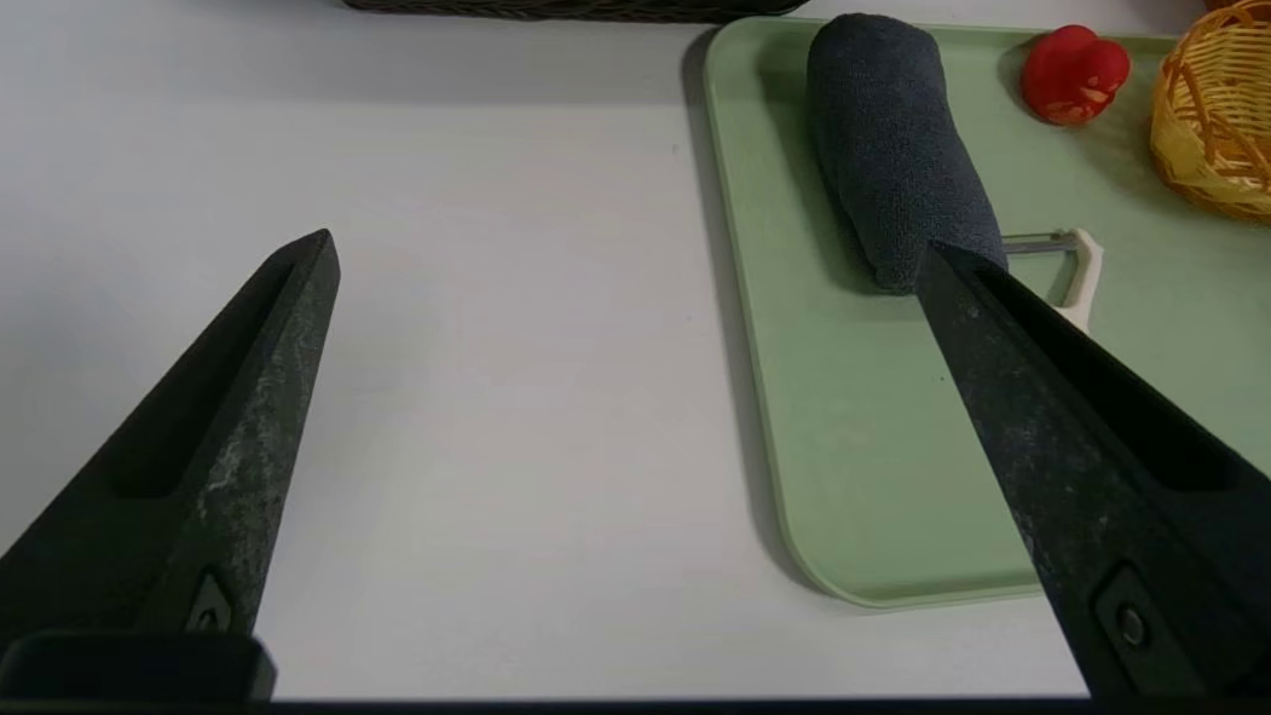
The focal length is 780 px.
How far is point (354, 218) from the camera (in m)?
0.32
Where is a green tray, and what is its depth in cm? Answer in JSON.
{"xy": [1219, 289], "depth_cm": 37.5}
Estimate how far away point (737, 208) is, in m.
0.34
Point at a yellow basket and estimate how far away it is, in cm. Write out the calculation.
Location: (1246, 99)
Endpoints: (1245, 0), (1245, 219)
Size in pixels = 219 − 0 = 219 px
Actual size ≈ 11.4 cm
Distance from the camera = focal length × actual size / size in pixels = 780 × 11.4 / 219 = 40.6 cm
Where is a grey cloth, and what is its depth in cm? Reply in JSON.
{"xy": [901, 178], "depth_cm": 31.9}
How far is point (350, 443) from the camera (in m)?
0.29
